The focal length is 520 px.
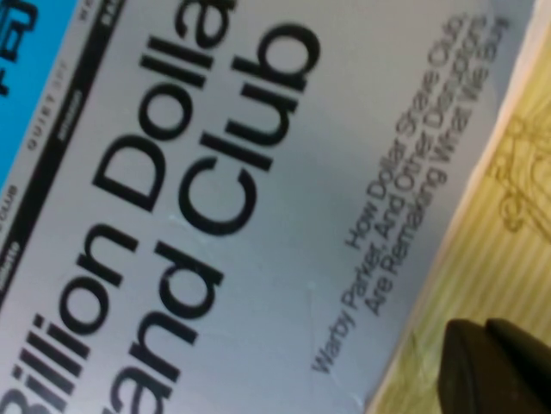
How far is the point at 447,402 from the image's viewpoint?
11.4 centimetres

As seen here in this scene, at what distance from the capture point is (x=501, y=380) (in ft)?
0.29

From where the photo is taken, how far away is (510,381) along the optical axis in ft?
0.29

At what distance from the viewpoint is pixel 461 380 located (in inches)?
3.95
